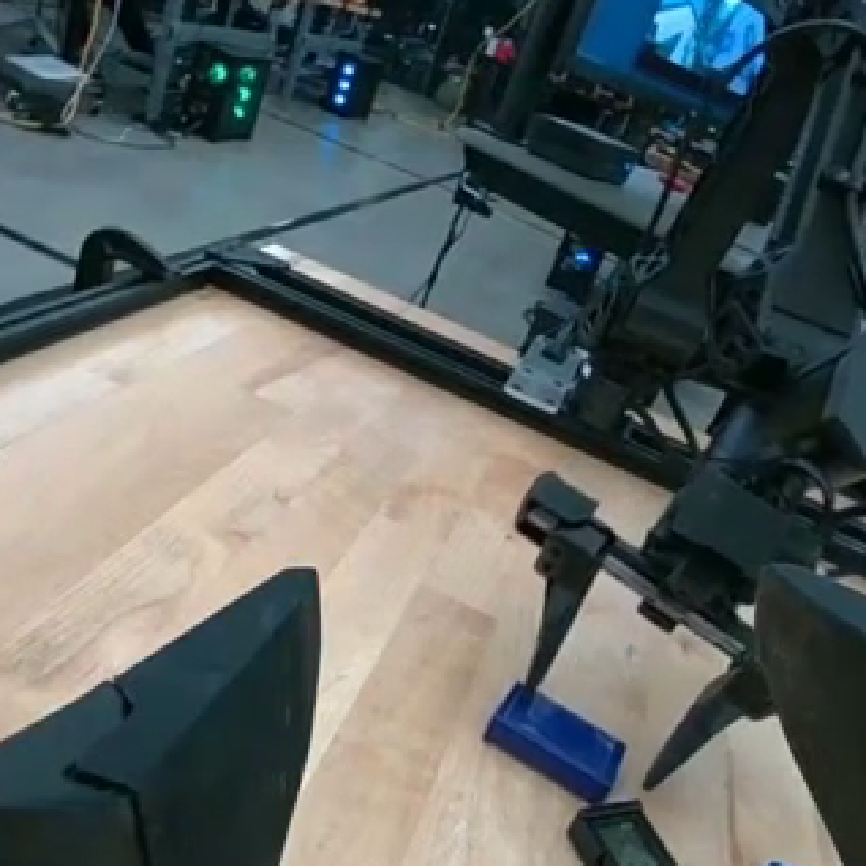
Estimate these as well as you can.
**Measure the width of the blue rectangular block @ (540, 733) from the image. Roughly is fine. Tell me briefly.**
Just about 3 cm.

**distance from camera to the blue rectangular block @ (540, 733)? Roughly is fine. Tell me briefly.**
Around 41 cm.

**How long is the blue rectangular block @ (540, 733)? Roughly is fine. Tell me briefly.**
I'd guess 6 cm.

